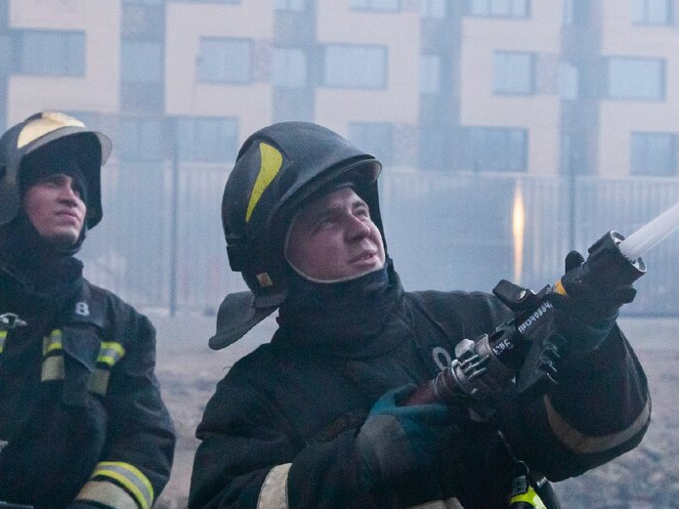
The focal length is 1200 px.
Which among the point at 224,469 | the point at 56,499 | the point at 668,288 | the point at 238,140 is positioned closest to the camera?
the point at 224,469

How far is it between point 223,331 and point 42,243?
1.10 metres

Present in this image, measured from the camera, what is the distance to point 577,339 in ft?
6.83

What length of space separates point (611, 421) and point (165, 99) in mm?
32810

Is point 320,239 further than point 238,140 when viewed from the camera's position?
No

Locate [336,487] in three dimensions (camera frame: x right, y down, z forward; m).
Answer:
(0.00, 0.40, 2.04)

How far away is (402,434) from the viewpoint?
6.62 feet

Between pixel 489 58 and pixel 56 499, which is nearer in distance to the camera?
pixel 56 499

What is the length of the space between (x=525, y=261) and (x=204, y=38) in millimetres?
17220

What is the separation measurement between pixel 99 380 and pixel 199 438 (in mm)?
988

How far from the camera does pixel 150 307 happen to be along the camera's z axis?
17.3 meters

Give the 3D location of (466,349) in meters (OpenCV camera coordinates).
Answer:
(0.22, 0.17, 2.10)

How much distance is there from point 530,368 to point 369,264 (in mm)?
536

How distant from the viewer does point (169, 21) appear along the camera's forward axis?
3450cm

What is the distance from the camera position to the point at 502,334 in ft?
6.85

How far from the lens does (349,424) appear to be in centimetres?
230

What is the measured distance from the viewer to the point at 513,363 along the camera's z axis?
2.07 m

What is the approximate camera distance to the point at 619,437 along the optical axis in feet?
7.40

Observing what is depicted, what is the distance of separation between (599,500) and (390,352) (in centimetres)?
640

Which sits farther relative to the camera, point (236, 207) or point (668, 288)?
point (668, 288)

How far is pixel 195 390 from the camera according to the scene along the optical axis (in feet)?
39.4

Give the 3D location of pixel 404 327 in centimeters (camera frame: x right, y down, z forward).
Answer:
(13, 15, 247)

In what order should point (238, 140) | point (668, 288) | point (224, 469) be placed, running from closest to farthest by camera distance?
point (224, 469), point (668, 288), point (238, 140)
